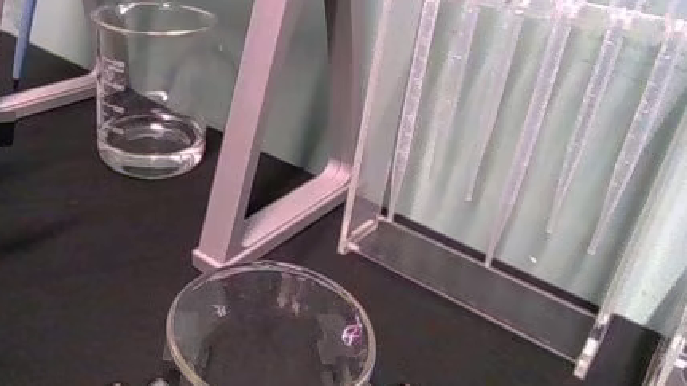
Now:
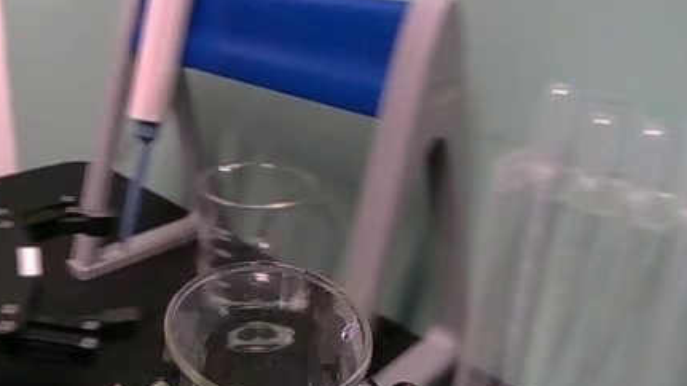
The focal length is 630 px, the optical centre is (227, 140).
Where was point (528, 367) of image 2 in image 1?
[415, 193]
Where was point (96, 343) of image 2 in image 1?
out of view
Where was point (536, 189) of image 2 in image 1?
out of view
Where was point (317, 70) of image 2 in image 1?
out of view
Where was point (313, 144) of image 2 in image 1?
out of view
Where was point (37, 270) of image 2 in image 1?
out of view
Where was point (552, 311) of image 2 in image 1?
[440, 135]
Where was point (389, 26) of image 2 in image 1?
out of view
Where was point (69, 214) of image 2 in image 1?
out of view
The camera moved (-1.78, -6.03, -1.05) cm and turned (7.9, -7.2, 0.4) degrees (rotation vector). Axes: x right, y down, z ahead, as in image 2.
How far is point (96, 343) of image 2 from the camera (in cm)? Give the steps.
Match in image 1: out of view, so can't triangulate
Depth by eye ≈ 32.4 cm
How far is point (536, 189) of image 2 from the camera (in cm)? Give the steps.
Match in image 1: out of view, so can't triangulate
Depth by eye ≈ 34.4 cm
